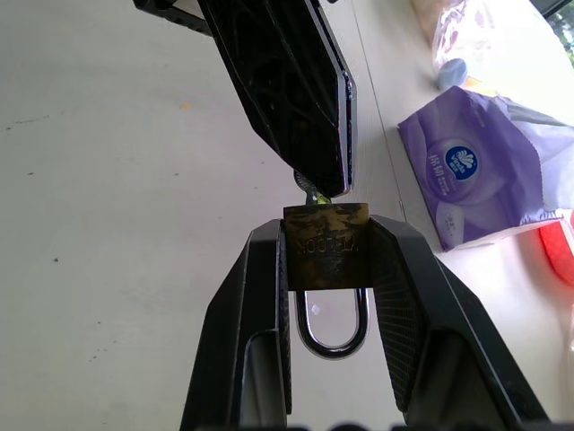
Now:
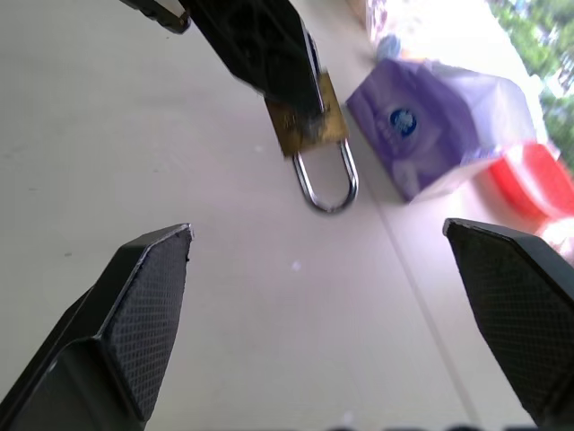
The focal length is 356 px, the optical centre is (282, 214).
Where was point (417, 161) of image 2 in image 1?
[468, 209]
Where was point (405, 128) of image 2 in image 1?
[462, 169]
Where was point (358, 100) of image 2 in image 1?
[413, 126]
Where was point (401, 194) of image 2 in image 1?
[440, 240]
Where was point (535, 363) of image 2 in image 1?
on the gripper
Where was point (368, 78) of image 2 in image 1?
[429, 105]
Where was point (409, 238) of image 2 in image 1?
hidden
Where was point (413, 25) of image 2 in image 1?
[486, 53]
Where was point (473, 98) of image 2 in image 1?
[546, 150]
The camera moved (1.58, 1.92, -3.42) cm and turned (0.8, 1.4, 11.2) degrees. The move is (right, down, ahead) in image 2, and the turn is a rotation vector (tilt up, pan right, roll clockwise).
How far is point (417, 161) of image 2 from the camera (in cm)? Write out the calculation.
Match in image 1: (468, 209)
Lens distortion: small
Without the rotation = (468, 209) rotated by (-0.8, -1.4, -11.2) degrees = (453, 179)
Shift in x = 453 − 417 = 36 px
Pixels from centre = 453 − 282 = 171 px
Depth = (focal length × move right − pixels from centre × move ahead) / shift = (356 × 1.58 − 171 × (-3.42)) / 36 = (562.48 − (-584.82)) / 36 = 1147.3 / 36 = 31.9 cm
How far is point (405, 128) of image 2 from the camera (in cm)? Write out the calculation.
Match in image 1: (462, 169)
Lens distortion: small
Without the rotation = (462, 169) rotated by (-0.8, -1.4, -11.2) degrees = (439, 142)
Shift in x = 439 − 405 = 34 px
Pixels from centre = 439 − 282 = 157 px
Depth = (focal length × move right − pixels from centre × move ahead) / shift = (356 × 1.58 − 157 × (-3.42)) / 34 = (562.48 − (-536.94)) / 34 = 1099.42 / 34 = 32.3 cm
